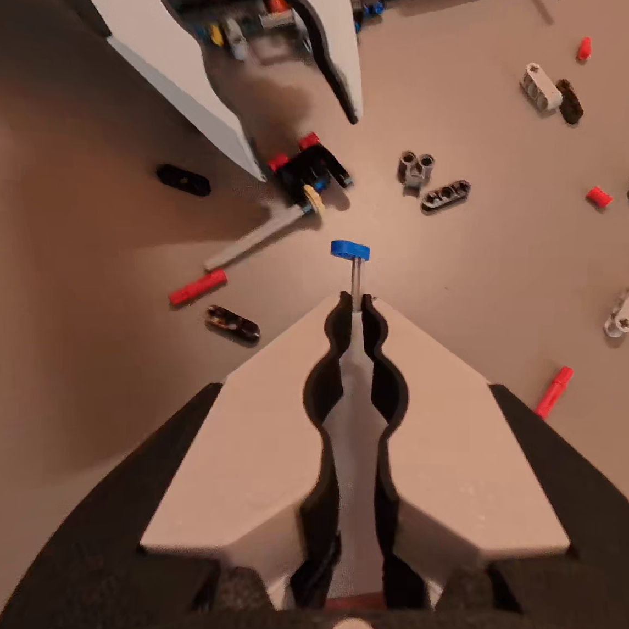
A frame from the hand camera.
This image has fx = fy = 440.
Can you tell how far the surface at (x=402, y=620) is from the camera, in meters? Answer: 0.049 m
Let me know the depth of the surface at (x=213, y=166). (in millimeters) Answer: 206 mm
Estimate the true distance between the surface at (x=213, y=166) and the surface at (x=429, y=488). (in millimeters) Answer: 176 mm
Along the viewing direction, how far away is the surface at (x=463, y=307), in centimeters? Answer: 17.9 cm
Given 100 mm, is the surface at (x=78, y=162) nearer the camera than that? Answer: no
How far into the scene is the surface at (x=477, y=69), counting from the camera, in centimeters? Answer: 22.0 cm
